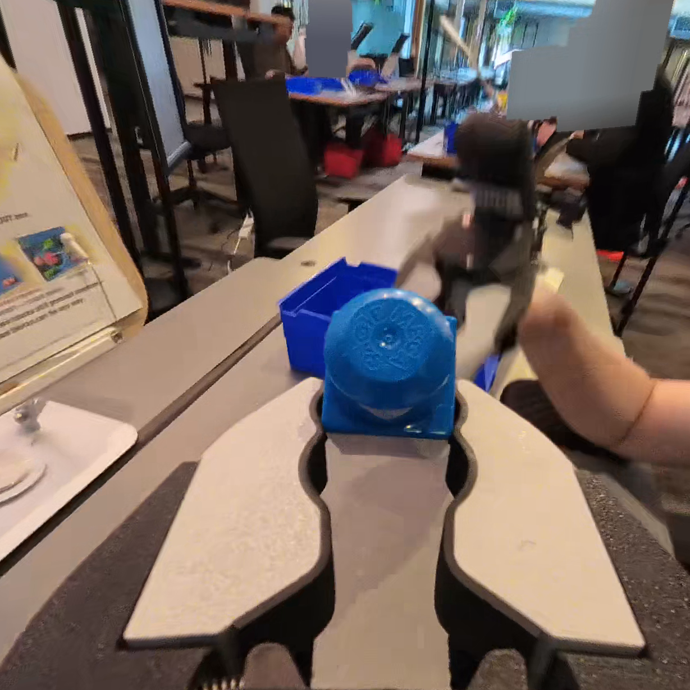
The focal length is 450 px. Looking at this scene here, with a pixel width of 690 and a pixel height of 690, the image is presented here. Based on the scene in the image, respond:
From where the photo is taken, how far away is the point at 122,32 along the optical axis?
241.0 cm

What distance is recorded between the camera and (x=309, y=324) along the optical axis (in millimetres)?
608

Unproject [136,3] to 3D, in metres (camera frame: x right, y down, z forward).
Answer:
(-0.347, -0.567, 0.924)

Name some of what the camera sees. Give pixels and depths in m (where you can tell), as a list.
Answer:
- empty-looking blue bin [313, 311]
- blue one-stud block [389, 370]: 0.092 m

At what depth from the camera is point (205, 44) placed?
4501mm

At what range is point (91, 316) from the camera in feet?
1.471

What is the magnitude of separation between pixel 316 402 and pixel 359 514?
0.367 metres

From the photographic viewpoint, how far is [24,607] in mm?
356

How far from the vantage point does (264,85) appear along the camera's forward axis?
1603 mm

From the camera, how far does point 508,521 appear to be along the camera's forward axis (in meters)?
0.074

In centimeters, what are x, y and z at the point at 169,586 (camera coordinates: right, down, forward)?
(-2.6, 3.7, 6.7)

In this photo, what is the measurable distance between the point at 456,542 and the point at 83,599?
5.7cm

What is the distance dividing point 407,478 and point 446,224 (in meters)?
0.277

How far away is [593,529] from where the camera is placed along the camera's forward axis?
0.234ft

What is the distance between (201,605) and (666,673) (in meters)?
0.064
